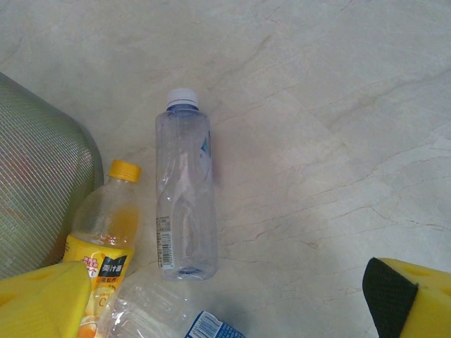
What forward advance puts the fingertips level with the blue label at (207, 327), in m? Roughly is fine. 0.08 m.
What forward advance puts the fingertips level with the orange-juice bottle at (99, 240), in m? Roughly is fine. 0.12 m.
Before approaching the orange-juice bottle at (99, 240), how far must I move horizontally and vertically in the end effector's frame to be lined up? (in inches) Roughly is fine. 4 in left, then 4 in down.
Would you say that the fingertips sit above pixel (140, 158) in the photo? No.
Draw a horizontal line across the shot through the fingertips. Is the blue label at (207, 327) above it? No.
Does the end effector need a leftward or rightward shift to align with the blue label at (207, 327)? Left.
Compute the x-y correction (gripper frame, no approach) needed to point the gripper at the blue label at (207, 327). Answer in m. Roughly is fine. 0.01 m left, then 0.14 m down.
